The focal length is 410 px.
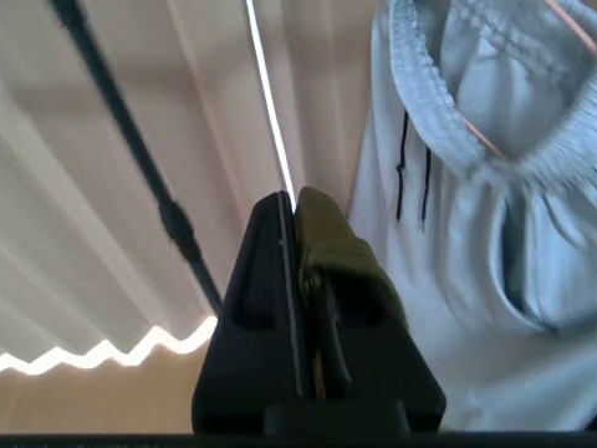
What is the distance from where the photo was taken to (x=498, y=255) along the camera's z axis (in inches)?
14.71

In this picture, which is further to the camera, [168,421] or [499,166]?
[168,421]

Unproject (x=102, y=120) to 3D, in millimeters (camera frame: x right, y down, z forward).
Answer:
(-293, -156, 577)

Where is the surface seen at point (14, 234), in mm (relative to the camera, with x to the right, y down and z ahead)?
(-559, 21, 740)

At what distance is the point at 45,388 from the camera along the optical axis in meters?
1.153

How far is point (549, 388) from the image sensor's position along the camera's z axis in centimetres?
38.5

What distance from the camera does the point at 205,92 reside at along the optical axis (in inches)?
22.14

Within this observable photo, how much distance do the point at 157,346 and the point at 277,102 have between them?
906 millimetres

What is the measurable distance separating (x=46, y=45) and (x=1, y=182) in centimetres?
29.0

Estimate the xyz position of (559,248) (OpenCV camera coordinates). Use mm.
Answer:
(188, 18, 307)

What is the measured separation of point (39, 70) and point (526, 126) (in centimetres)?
57.1

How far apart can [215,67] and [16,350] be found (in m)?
1.089

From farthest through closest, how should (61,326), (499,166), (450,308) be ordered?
(61,326) → (450,308) → (499,166)

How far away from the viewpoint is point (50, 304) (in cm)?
94.1

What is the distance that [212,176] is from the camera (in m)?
0.688

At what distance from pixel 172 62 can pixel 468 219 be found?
412 mm

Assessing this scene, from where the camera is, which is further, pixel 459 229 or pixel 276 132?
pixel 276 132

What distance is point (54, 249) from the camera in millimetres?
791

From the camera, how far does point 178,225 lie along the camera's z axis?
463 millimetres

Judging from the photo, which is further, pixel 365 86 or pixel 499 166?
pixel 365 86

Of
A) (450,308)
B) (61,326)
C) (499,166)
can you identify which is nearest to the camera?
(499,166)

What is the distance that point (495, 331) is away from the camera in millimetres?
451

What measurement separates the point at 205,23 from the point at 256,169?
0.254 metres
